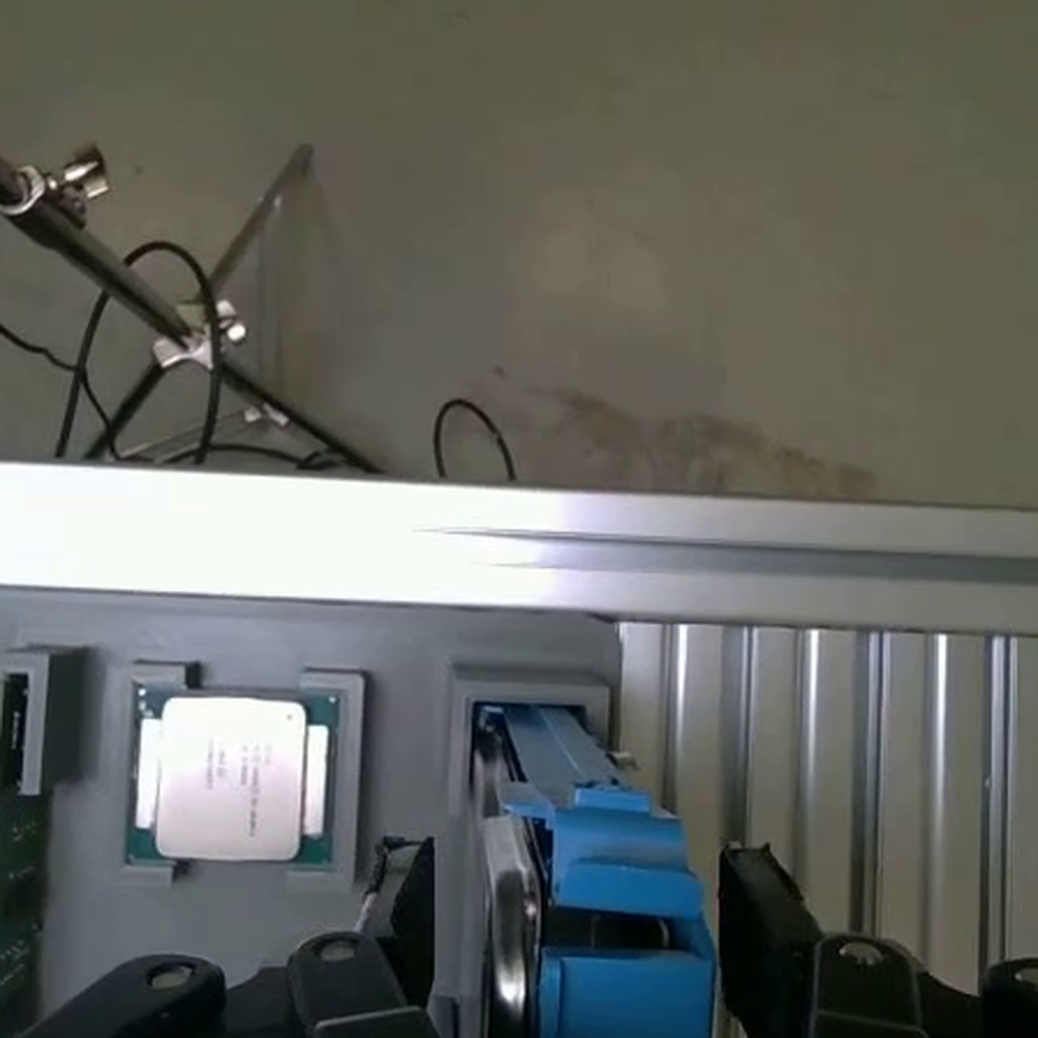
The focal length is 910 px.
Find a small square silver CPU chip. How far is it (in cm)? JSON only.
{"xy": [230, 796], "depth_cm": 23.5}
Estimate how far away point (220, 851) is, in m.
0.23
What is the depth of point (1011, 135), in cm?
119.6
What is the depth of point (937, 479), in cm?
115.3
